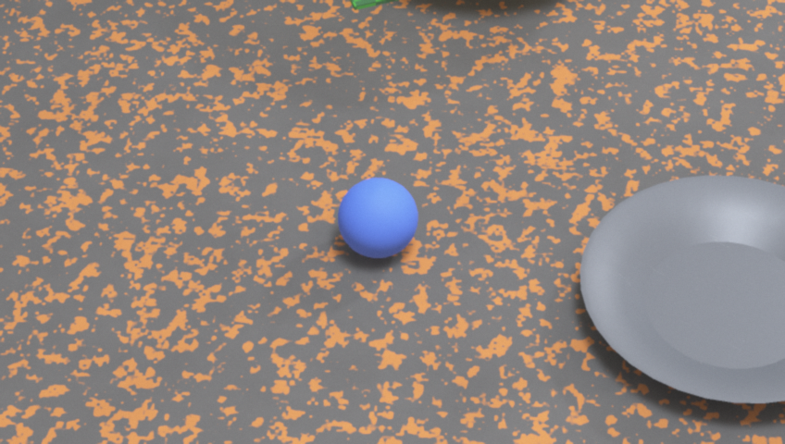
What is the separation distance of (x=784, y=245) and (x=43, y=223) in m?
0.374

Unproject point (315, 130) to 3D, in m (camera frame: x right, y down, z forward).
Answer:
(-0.042, -0.049, 0.949)

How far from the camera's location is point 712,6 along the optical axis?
1.017m

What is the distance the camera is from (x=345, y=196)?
2.855ft

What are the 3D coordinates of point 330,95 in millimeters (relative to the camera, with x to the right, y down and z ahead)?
(-34, -69, 969)

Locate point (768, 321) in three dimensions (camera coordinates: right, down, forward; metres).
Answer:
(0.180, 0.048, 0.847)

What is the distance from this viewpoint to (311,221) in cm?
90.3

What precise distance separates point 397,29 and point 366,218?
18.6cm

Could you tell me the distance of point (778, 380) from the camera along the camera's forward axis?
81.1 centimetres

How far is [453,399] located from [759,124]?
0.821 ft

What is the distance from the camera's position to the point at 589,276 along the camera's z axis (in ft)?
2.787

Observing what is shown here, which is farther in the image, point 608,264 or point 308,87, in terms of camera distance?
point 308,87

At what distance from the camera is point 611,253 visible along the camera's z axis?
0.865 m

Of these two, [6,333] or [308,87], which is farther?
[308,87]

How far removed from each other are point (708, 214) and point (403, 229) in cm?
15.6

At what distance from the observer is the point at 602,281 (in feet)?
2.792

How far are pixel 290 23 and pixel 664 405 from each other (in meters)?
0.334

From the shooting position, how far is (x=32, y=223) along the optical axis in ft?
2.967

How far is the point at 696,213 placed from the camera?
2.910ft

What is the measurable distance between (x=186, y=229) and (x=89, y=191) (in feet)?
0.198
